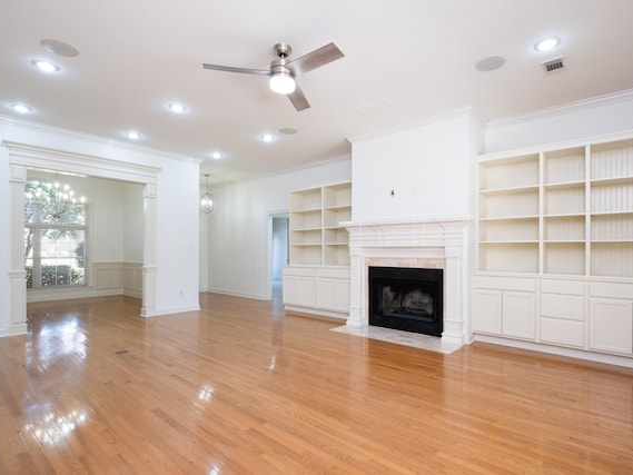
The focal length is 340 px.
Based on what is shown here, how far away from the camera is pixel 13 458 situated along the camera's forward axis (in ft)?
6.91

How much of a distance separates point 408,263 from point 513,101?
8.01ft

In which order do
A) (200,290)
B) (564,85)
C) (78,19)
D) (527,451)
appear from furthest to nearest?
(200,290)
(564,85)
(78,19)
(527,451)

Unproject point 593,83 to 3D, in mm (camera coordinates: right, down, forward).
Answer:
(3016, -1669, 3624)

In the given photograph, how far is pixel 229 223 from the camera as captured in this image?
945 centimetres

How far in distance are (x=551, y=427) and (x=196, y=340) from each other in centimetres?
400

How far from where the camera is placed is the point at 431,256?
15.6 ft

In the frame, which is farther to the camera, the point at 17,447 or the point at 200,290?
the point at 200,290

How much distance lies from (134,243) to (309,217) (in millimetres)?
5109

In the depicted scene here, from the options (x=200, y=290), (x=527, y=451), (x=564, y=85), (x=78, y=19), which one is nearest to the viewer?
(x=527, y=451)

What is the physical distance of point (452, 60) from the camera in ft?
10.6

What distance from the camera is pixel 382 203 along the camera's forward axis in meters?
5.21

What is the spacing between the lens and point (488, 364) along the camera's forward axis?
3649 mm

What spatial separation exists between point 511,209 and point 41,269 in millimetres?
10046

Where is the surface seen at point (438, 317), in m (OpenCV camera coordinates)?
(1.71, 1.11, 4.72)

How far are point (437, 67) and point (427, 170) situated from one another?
1.59 meters

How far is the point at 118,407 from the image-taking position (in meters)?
2.74

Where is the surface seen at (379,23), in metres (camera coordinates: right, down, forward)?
(0.51, -1.72, 2.74)

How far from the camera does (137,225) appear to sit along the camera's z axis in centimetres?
916

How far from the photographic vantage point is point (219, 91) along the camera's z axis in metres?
3.98

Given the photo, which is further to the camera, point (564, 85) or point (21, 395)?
point (564, 85)

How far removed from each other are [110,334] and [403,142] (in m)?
5.08

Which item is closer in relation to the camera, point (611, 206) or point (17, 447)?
point (17, 447)
